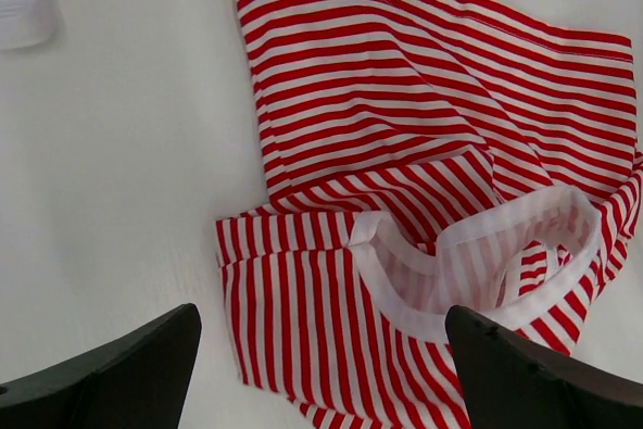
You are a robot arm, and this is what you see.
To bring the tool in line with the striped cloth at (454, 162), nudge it right.
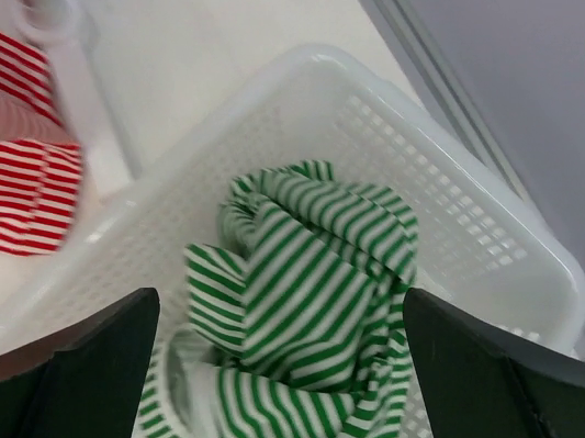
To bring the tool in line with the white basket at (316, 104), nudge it right.
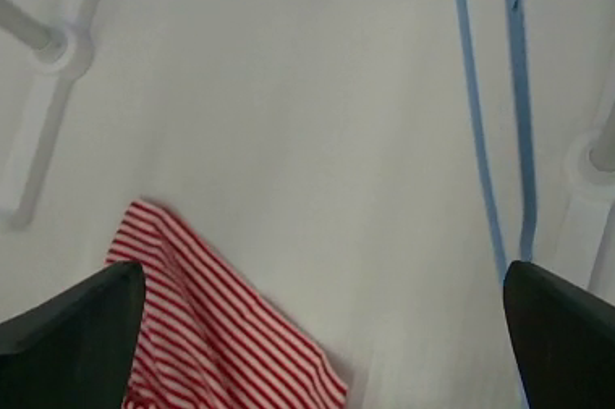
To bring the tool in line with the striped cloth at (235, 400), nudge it left.
